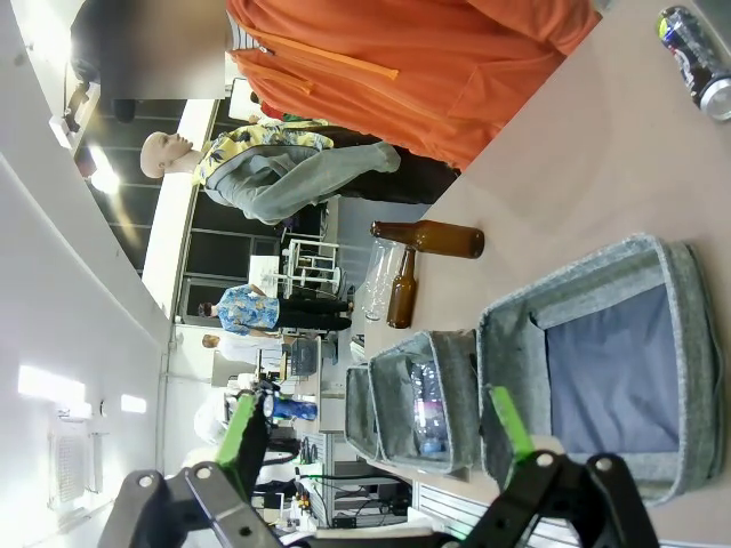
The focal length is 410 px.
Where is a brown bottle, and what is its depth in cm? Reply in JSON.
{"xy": [430, 236], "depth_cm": 65.3}
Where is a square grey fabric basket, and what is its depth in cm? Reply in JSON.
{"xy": [450, 348], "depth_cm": 59.2}
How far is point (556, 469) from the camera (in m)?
0.091
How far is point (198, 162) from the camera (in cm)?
132.4
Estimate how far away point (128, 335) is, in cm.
394.1
